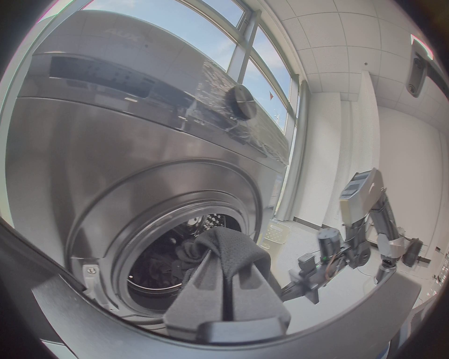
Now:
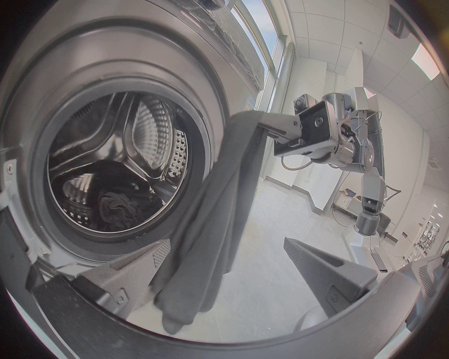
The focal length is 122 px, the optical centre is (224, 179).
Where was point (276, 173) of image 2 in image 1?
[304, 213]
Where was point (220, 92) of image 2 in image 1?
[255, 189]
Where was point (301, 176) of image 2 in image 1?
[330, 214]
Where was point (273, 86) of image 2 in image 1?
[294, 126]
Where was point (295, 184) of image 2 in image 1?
[325, 223]
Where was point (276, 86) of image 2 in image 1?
[296, 127]
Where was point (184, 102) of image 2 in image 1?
[228, 209]
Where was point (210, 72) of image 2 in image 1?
[247, 179]
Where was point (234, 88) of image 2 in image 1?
[265, 179]
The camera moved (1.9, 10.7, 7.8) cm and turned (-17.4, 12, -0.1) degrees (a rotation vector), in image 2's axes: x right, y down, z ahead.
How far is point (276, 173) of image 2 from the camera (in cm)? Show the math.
Same point in image 1: (304, 213)
Lens distortion: too large to triangulate
Estimated depth ≈ 234.7 cm
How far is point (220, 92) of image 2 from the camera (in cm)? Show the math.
Same point in image 1: (255, 189)
Lens distortion: too large to triangulate
Estimated depth ≈ 20.8 cm
